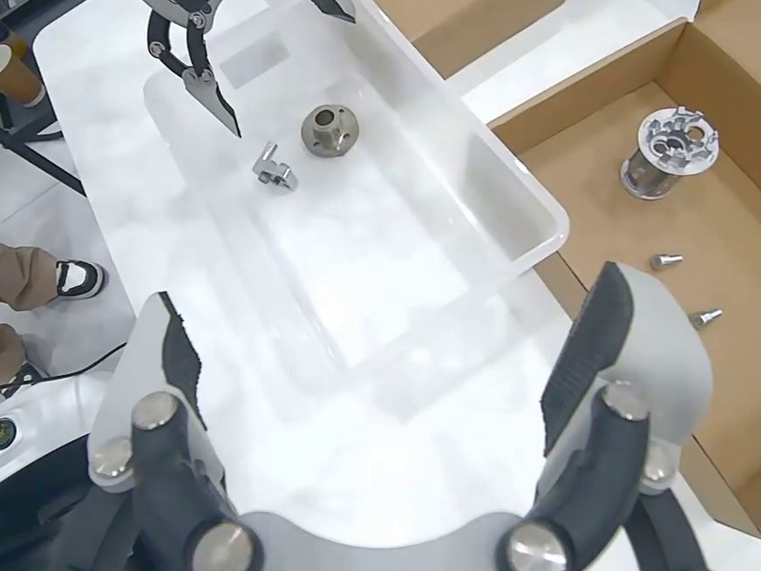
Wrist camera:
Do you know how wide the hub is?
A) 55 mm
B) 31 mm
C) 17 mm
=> A) 55 mm
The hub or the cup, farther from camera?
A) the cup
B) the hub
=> A) the cup
